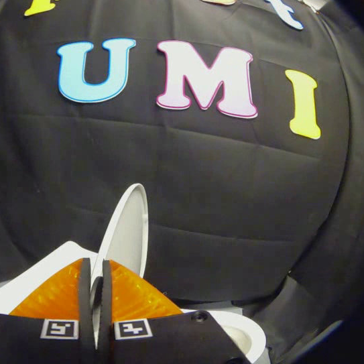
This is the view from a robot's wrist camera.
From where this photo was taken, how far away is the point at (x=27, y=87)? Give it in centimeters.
66.6 centimeters
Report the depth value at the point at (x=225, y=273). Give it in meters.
0.836 meters
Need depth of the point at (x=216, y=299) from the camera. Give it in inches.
35.5 inches
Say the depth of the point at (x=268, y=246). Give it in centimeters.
81.0 centimeters
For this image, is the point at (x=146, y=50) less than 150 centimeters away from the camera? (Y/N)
Y
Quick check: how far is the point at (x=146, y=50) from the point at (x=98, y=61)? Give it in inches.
7.6 inches
